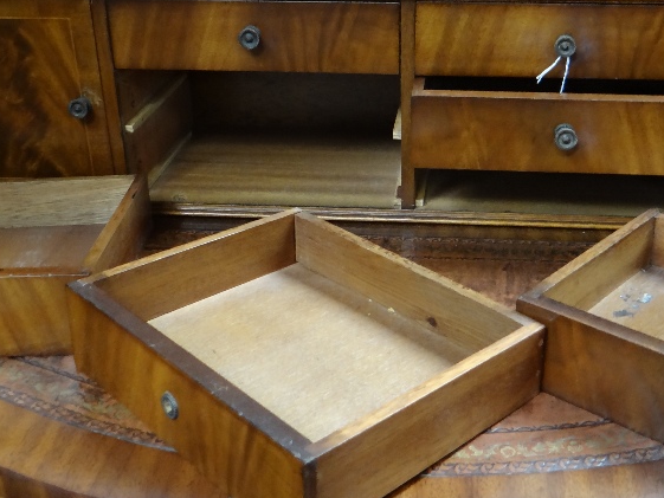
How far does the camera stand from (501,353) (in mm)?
706

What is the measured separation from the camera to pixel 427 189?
1.07 m

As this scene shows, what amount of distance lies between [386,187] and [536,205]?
0.58 ft

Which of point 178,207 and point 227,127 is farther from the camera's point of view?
point 227,127

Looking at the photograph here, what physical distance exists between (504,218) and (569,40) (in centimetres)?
20

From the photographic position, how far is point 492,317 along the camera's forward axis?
2.49ft

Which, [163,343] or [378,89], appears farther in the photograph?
[378,89]

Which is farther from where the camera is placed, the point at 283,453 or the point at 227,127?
the point at 227,127

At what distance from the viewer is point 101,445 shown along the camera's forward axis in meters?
0.75

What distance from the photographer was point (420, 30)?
3.07ft

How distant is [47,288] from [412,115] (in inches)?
15.3

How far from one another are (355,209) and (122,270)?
0.30 m

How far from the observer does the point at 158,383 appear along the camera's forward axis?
0.72 metres

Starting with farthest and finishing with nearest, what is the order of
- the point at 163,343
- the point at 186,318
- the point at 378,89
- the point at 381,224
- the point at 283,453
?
1. the point at 378,89
2. the point at 381,224
3. the point at 186,318
4. the point at 163,343
5. the point at 283,453

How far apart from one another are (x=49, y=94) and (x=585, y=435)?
647 mm

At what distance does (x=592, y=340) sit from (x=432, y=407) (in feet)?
0.47

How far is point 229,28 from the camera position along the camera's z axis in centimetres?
97

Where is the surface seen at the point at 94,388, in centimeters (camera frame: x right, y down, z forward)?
(-20, 12, 81)

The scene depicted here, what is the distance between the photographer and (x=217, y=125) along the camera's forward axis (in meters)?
1.33

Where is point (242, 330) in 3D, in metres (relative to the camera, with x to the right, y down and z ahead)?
(-0.08, 0.07, 0.85)

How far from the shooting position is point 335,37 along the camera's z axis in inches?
37.5

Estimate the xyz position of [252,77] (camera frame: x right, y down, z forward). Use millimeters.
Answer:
(-110, -239, 1310)

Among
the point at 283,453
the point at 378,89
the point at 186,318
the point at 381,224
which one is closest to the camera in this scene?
the point at 283,453
